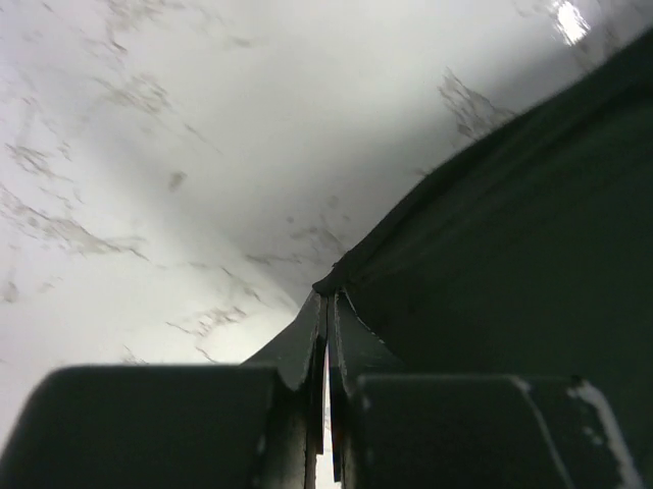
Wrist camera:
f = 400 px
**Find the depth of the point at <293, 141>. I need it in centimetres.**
~20.8 cm.

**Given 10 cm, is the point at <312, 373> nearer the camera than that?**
Yes.

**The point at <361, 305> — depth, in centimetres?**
~23.3 cm.

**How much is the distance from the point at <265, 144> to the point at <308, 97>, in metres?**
~0.032 m.

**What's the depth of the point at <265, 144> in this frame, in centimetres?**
~20.7 cm.

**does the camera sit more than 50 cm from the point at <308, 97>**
No.

